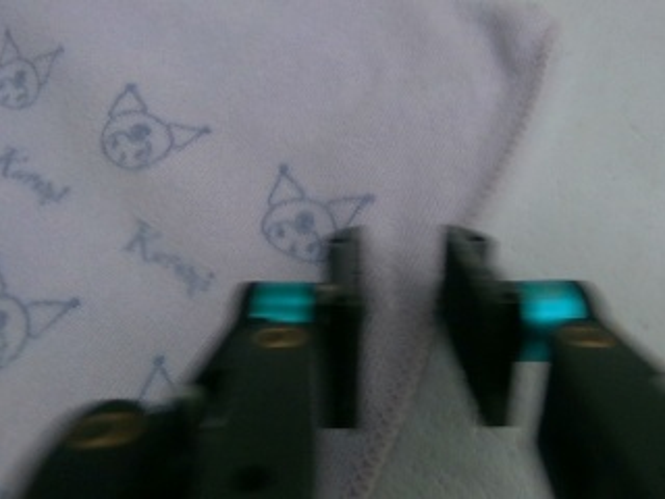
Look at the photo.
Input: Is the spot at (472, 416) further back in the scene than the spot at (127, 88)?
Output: No.
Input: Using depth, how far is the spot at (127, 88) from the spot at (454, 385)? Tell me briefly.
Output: Around 11.5 cm, point to point.
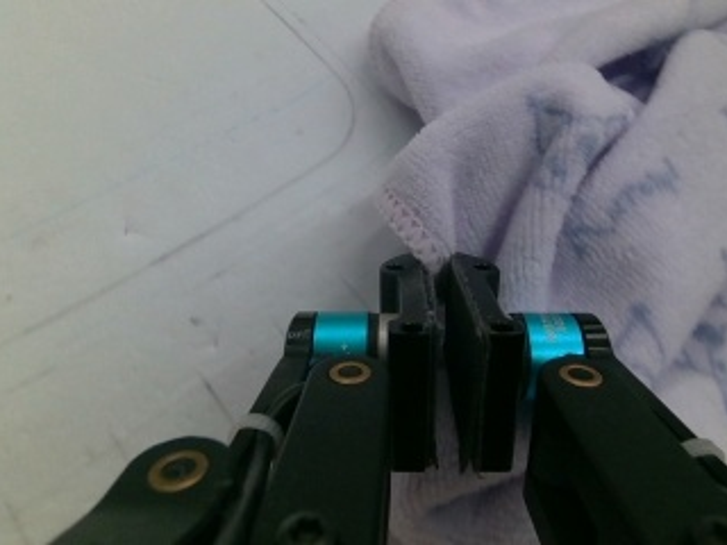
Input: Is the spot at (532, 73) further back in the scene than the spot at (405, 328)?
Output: Yes.
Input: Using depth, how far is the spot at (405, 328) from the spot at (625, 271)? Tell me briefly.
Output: Around 4.6 cm, point to point.
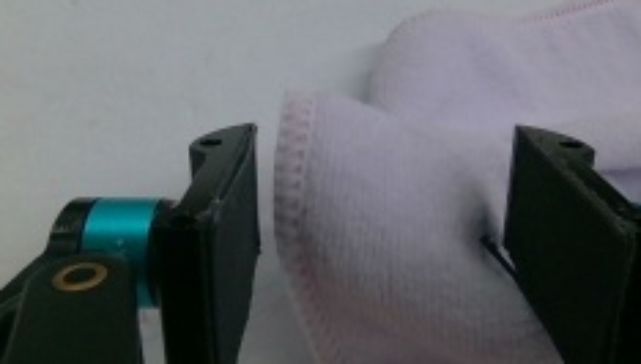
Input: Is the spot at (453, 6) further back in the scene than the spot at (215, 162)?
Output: Yes.
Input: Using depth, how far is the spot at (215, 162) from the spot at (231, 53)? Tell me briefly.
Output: Around 9.2 cm, point to point.
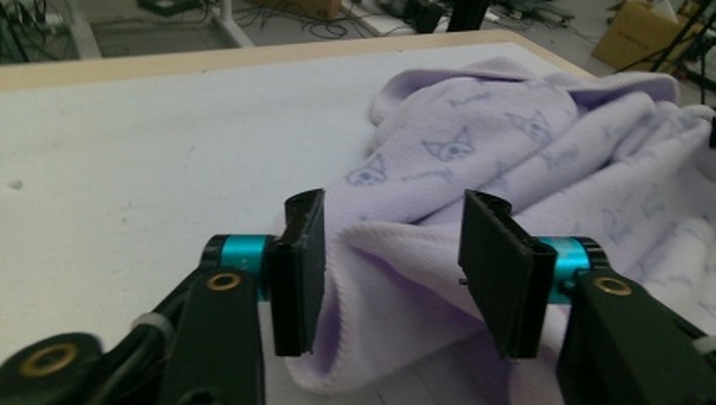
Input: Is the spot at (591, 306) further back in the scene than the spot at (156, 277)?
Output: No.
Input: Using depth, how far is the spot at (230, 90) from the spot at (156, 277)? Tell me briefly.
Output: Around 16.5 cm, point to point.
